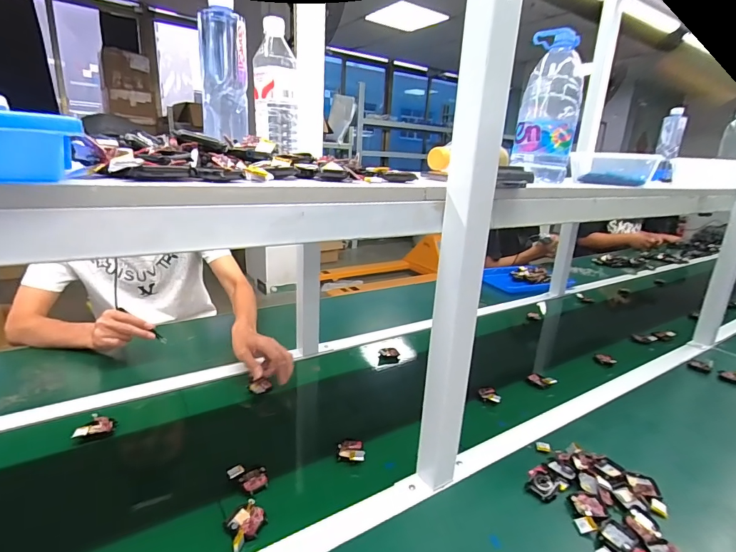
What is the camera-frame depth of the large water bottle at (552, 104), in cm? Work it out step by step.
Opposite edges: (566, 26), (536, 182)
Actual size across the line of sight ≈ 27.6 cm
Apparent size = sqrt((566 - 536)^2 + (182 - 26)^2) = 159 px
Focal length ≈ 400 px
Distance = focal length * actual size / apparent size = 400 * 27.6 / 159 = 69.4 cm
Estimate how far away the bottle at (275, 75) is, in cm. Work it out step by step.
Opposite edges: (276, 15), (279, 149)
Actual size across the line of sight ≈ 21.6 cm
Apparent size = sqrt((279 - 276)^2 + (149 - 15)^2) = 134 px
Distance = focal length * actual size / apparent size = 400 * 21.6 / 134 = 64.5 cm
